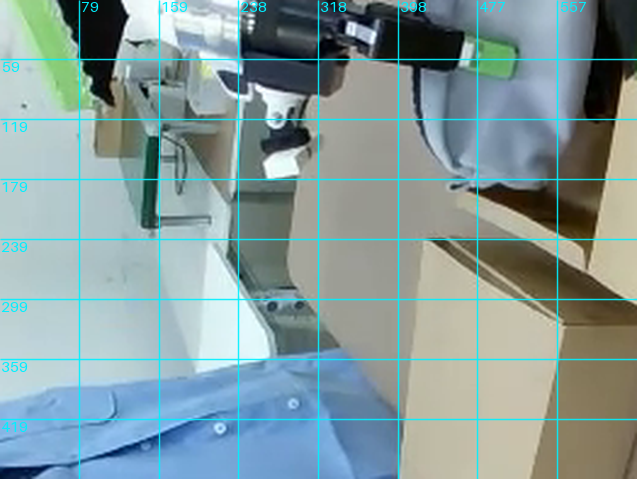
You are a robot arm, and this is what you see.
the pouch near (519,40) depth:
0.574m
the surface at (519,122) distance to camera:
0.588m
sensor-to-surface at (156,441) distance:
0.940m
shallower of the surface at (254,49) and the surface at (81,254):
the surface at (254,49)
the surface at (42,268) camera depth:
3.702m
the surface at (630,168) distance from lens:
0.475m
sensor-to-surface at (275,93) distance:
0.617m
